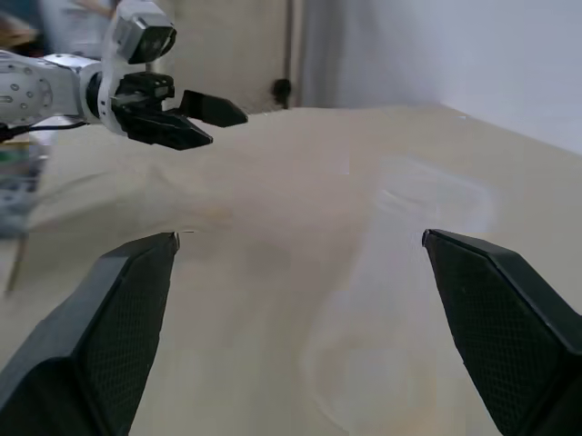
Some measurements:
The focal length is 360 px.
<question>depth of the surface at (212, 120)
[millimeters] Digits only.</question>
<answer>353</answer>
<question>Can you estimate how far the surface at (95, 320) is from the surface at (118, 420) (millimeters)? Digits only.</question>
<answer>22</answer>
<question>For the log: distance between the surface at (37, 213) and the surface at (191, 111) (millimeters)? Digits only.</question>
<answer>191</answer>
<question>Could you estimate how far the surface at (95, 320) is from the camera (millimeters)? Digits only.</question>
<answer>59</answer>
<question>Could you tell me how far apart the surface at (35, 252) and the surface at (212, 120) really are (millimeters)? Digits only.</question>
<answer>200</answer>
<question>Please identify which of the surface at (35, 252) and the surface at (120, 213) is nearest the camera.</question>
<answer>surface at (35, 252)</answer>
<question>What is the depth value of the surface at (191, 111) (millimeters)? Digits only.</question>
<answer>351</answer>
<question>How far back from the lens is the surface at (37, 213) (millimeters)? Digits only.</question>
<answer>364</answer>
